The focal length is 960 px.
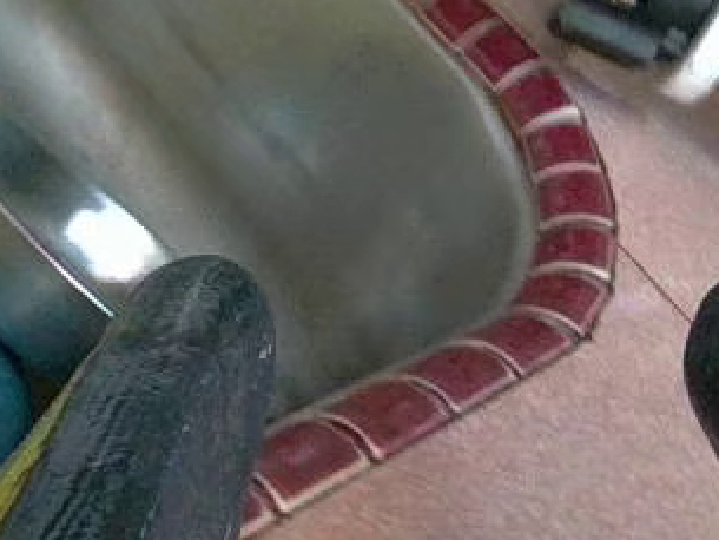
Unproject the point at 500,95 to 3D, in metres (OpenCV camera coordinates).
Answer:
(0.040, -0.049, 0.263)

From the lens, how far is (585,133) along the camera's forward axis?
0.248m

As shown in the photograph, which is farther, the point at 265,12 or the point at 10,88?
the point at 10,88

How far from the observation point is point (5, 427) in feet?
0.726

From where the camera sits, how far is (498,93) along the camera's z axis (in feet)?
0.864

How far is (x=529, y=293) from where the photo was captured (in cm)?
20.7

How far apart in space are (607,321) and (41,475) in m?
0.149

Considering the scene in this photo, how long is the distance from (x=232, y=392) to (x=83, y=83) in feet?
1.033

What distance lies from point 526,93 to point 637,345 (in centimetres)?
9.2

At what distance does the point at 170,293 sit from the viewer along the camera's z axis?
92mm

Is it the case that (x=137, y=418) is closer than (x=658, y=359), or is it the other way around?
(x=137, y=418)

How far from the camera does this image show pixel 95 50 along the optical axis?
372mm

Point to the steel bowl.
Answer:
(34, 258)

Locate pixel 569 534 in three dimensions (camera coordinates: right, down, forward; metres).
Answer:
(0.035, 0.043, 0.155)

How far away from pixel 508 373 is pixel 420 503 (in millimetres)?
37

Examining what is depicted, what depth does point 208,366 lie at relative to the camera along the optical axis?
0.079 m

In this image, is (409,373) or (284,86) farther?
(284,86)

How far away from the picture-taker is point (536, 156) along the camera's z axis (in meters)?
0.250
